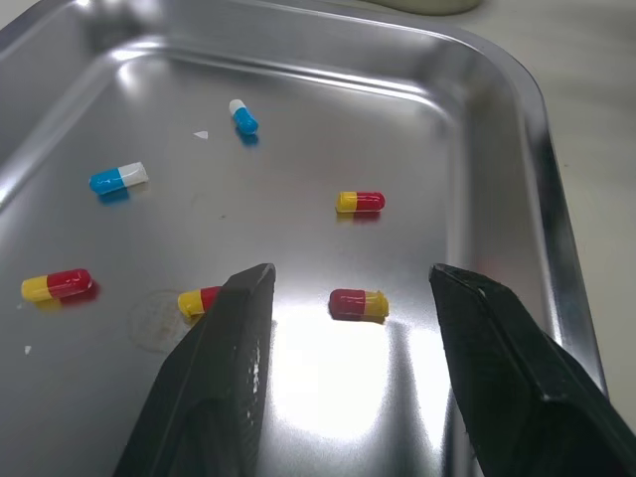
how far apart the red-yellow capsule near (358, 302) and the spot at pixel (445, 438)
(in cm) 4.2 cm.
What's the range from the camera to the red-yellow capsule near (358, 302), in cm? 11.5 cm.
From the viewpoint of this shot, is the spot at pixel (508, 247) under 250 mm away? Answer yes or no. Yes.
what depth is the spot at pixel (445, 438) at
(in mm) 99 mm.
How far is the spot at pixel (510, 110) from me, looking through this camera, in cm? 14.8 cm.
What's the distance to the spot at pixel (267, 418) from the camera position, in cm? 10.0 cm.
